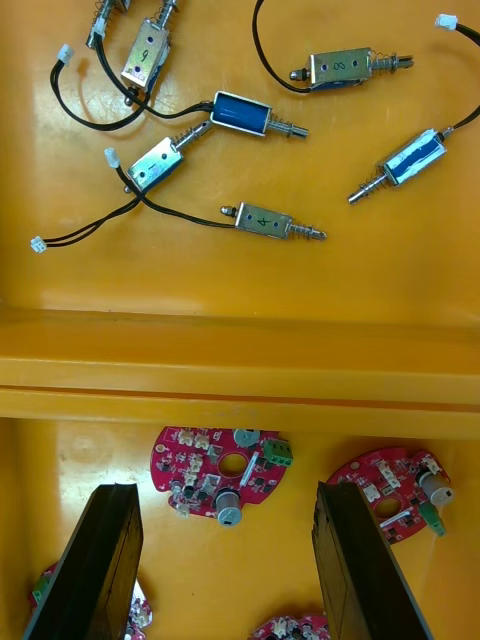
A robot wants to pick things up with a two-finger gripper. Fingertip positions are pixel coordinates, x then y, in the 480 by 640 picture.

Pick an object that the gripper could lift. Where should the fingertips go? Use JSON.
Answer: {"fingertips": [[372, 142], [408, 200]]}

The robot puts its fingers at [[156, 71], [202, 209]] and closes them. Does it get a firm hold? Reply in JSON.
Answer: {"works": false, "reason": "blocked"}

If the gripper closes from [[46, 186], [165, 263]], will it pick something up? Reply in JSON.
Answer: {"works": false, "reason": "slips"}

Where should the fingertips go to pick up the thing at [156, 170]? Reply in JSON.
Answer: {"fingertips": [[153, 119], [184, 202]]}

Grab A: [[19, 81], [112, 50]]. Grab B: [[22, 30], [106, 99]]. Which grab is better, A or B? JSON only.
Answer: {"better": "B", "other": "blocked"}

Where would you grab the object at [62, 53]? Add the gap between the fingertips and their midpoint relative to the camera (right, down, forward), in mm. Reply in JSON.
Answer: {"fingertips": [[34, 36], [95, 95]], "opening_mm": 41, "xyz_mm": [-87, -129, 206]}

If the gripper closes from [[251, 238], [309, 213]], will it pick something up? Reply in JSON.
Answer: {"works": false, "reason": "finger_hits_object"}

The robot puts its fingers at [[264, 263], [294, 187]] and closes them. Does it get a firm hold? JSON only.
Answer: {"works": true}

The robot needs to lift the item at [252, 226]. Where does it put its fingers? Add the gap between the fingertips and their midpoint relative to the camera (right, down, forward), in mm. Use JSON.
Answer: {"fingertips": [[271, 256], [289, 194]], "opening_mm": 36, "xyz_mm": [29, -48, 225]}

